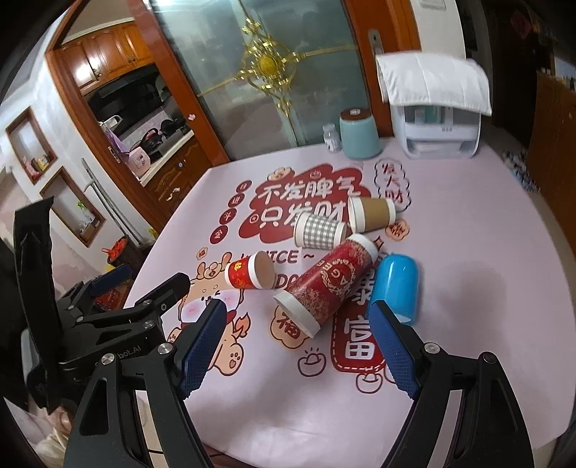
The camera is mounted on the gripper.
Where in the image do you see a small red cup, and how far from the camera (in cm)? -> (250, 275), 37.8cm
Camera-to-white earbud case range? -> I can't spot any white earbud case.
Give the pixel coordinates of the tall red patterned cup. -> (325, 284)
How far is pixel (327, 106) from me, looking through this camera? -> 65.0cm.
Point to the brown sleeved cup. -> (372, 212)
